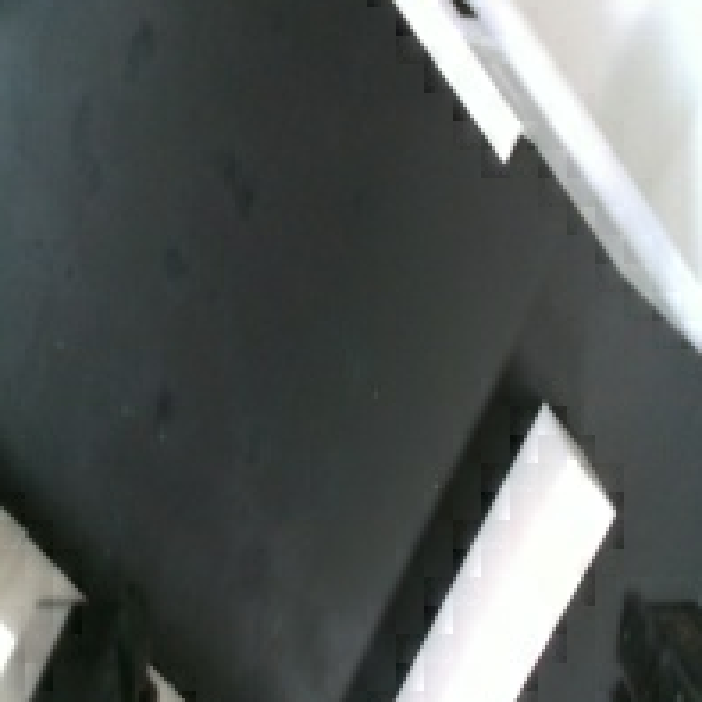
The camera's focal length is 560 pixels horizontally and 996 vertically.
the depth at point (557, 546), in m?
0.205 m
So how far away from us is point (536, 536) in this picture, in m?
0.204 m
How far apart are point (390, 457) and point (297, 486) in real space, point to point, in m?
0.039 m
